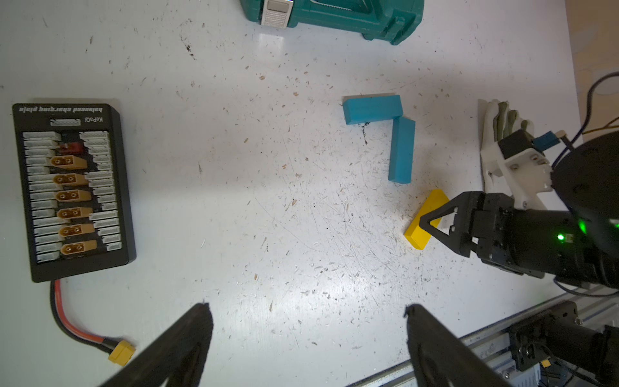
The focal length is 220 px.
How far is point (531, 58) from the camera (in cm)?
46.3
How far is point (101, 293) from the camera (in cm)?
20.7
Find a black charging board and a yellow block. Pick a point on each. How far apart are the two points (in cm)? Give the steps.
Black charging board: pixel (67, 136), depth ≈ 19.7 cm
Yellow block: pixel (417, 237), depth ≈ 31.9 cm
Offset across the image ≈ 39.7 cm
Depth offset = 31.9 − 19.7 = 12.2 cm
Distance = √(offset across the image² + depth offset²) = √(39.7² + 12.2²) = 41.5 cm
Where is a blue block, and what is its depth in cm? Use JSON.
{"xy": [370, 109], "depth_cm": 30.4}
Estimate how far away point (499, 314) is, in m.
0.382
